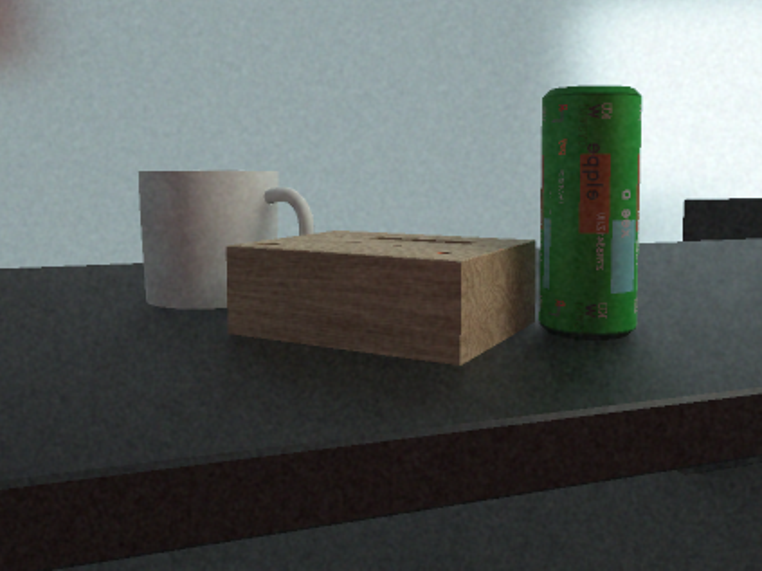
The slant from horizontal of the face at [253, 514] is 90 deg.
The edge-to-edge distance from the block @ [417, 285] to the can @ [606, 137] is 0.7 cm.
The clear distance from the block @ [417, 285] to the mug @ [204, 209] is 0.7 cm.
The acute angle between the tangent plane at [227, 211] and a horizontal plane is 89 deg.
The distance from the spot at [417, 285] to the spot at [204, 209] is 18.5 cm.
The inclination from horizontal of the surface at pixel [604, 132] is 90 deg.
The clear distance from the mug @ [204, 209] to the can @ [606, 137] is 15.5 cm.
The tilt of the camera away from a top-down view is 81 deg.
